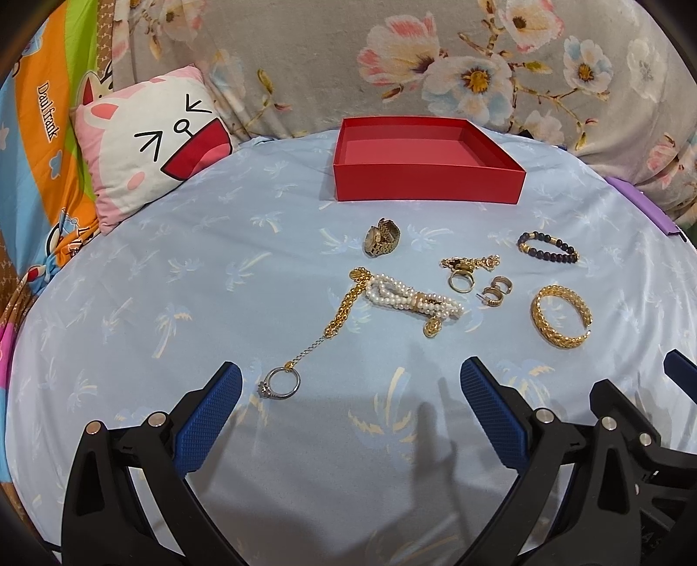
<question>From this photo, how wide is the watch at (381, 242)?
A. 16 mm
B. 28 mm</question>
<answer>B. 28 mm</answer>
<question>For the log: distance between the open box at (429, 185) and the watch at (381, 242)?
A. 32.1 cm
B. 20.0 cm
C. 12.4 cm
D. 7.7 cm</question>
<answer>C. 12.4 cm</answer>
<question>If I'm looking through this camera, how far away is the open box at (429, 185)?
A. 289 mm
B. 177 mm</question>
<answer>A. 289 mm</answer>
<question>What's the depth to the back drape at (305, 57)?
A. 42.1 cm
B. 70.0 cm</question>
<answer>A. 42.1 cm</answer>
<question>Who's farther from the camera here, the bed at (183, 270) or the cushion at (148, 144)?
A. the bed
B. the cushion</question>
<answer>B. the cushion</answer>
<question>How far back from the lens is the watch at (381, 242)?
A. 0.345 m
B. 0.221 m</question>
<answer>B. 0.221 m</answer>
